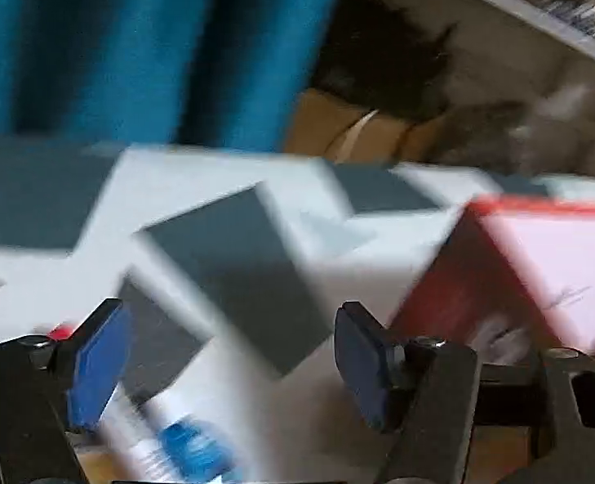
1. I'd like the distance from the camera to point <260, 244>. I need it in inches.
15.3 inches, roughly.
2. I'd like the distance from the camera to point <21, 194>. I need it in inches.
13.5 inches, roughly.
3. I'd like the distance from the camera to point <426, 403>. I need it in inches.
3.3 inches, roughly.
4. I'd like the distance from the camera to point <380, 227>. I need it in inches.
17.8 inches, roughly.
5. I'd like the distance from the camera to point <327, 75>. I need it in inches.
34.7 inches, roughly.
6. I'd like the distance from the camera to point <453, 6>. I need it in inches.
43.3 inches, roughly.
